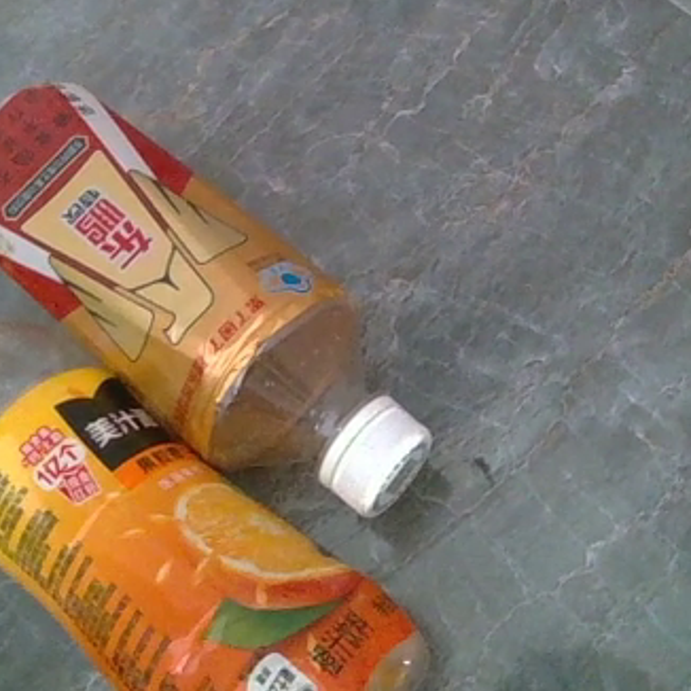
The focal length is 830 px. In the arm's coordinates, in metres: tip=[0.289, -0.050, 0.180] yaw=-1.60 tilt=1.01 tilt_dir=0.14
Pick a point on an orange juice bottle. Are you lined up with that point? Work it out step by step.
Orange juice bottle: at (157, 573)
Going straight down, the gripper lands at: (473, 639)
Error right in the picture ≈ -0.068 m
Error up in the picture ≈ 0.012 m
Picture right, in the arm's axes = (cos(yaw), sin(yaw)) = (cos(-1.60), sin(-1.60)) = (-0.029, -1.000)
Picture up, in the arm's axes = (-sin(yaw), cos(yaw)) = (1.000, -0.029)
Move = error right × picture right + error up × picture up = -0.068 × (-0.029, -1.000) + 0.012 × (1.000, -0.029) = (0.014, 0.068) m
Goal = tip + move = (0.289, -0.050) + (0.014, 0.068) = (0.303, 0.018) m
Length of the move = √(0.014² + 0.068²) = 0.069 m
Lined up (within 0.02 m)? 0.069 ≥ 0.02, so no
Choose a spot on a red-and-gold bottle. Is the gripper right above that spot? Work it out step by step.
Red-and-gold bottle: at (170, 276)
Going straight down, the gripper lands at: (473, 639)
Error right in the picture ≈ -0.070 m
Error up in the picture ≈ 0.090 m
Picture right, in the arm's axes = (cos(yaw), sin(yaw)) = (cos(-1.60), sin(-1.60)) = (-0.029, -1.000)
Picture up, in the arm's axes = (-sin(yaw), cos(yaw)) = (1.000, -0.029)
Move = error right × picture right + error up × picture up = -0.070 × (-0.029, -1.000) + 0.090 × (1.000, -0.029) = (0.092, 0.067) m
Goal = tip + move = (0.289, -0.050) + (0.092, 0.067) = (0.381, 0.017) m
Length of the move = √(0.092² + 0.067²) = 0.114 m
Lined up (within 0.02 m)? 0.114 ≥ 0.02, so no
